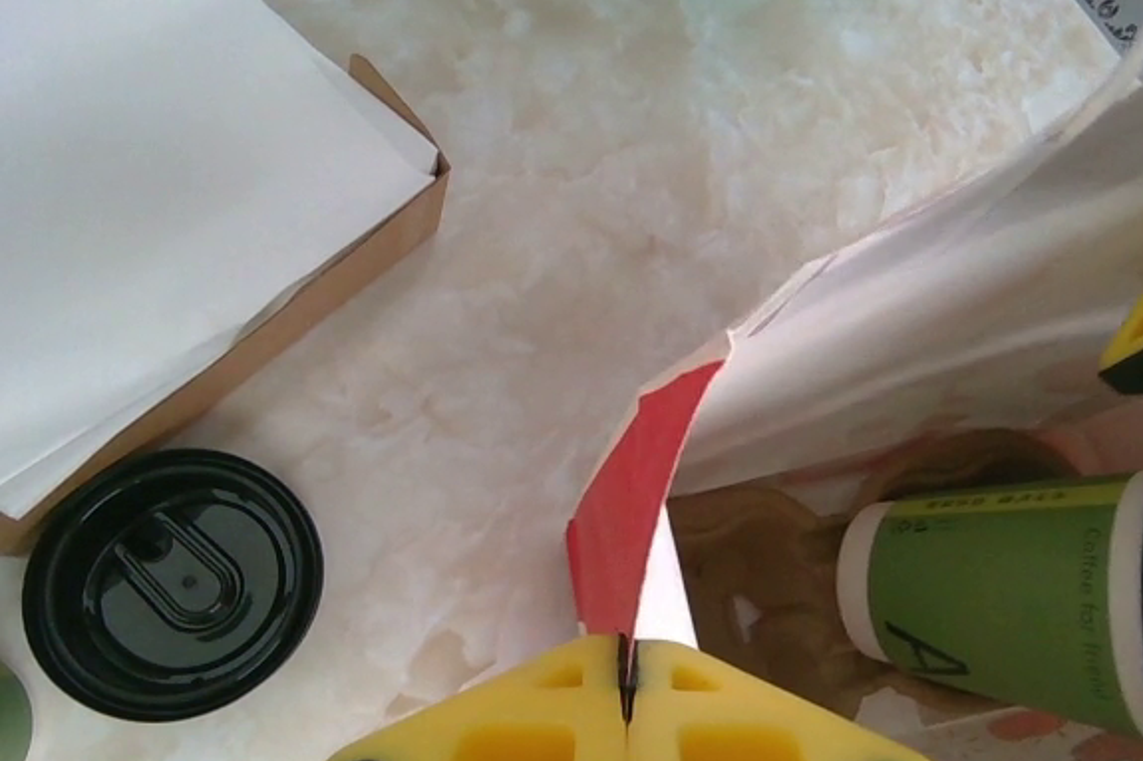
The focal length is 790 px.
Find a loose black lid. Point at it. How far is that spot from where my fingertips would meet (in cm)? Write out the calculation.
Where the fingertips would meet: pixel (629, 681), depth ≈ 9.4 cm
Loose black lid: pixel (171, 579), depth ≈ 27.1 cm
Ahead = object depth - fingertip depth = 27.1 - 9.4 = 17.7 cm
Right of the fingertips ≈ -15.8 cm
Down from the fingertips ≈ 3.0 cm
Straight-line distance = √(ahead² + right² + down²) = √(17.7² + (-15.8)² + 3.0²) = 23.9 cm
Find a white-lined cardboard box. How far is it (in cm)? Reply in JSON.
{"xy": [179, 211], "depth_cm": 27.9}
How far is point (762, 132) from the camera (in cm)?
42.2
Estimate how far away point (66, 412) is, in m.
0.249
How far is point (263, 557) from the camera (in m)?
0.281
